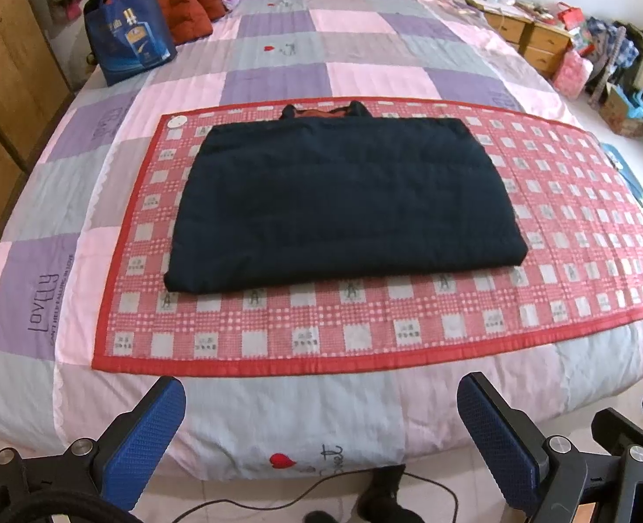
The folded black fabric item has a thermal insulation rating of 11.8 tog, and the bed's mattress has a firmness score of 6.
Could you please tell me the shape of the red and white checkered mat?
The mat is rectangular.
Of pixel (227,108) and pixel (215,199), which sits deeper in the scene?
pixel (227,108)
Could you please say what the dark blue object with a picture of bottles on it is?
A bag
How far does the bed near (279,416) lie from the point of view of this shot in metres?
0.364 m
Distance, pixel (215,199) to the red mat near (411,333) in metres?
0.415 m
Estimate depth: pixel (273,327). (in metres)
0.434 m
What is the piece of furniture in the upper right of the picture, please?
A wooden cabinet with drawers
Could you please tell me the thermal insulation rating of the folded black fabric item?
11.8 tog
